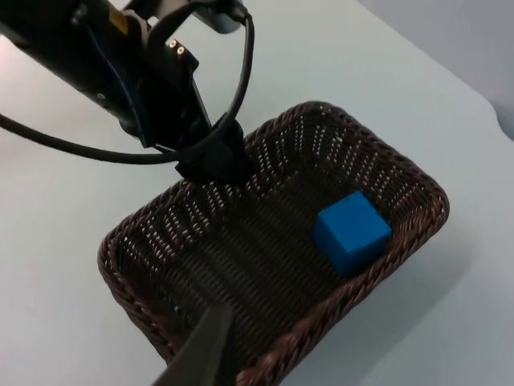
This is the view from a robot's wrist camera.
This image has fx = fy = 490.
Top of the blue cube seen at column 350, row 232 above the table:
7 cm
